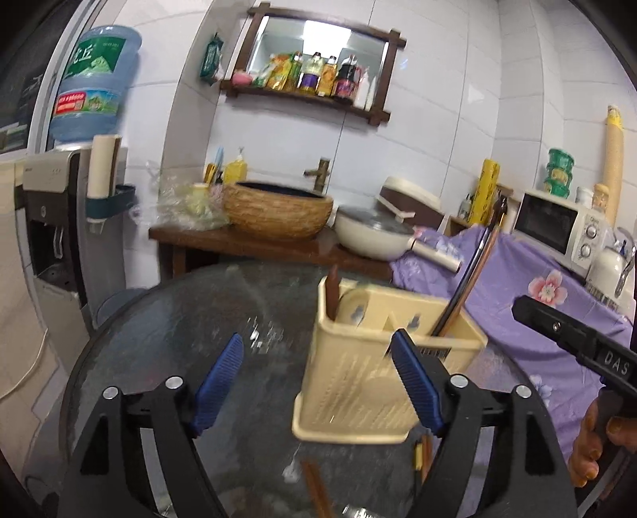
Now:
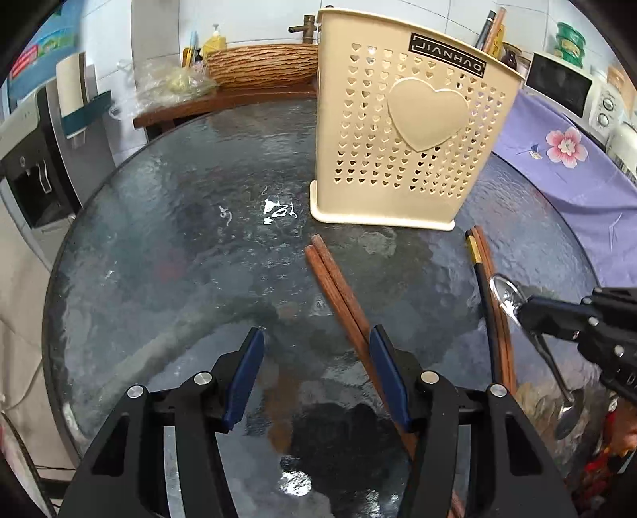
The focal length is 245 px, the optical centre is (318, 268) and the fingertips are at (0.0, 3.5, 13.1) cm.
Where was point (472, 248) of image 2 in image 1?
[417, 455]
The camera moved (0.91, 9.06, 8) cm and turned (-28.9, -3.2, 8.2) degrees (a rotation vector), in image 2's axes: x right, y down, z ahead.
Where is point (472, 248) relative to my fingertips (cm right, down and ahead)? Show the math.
Match in image 1: (417, 455)
Lens distortion: too large to triangulate
Depth: about 18.2 cm
Right of the camera: about 13.4 cm
Down from the camera: about -1.8 cm
From the fingertips = (right, down, depth) - fingertips = (13.4, -1.8, 18.2) - (0.0, 3.5, 13.1) = (13.4, -5.3, 5.1) cm
Between the fingers? no
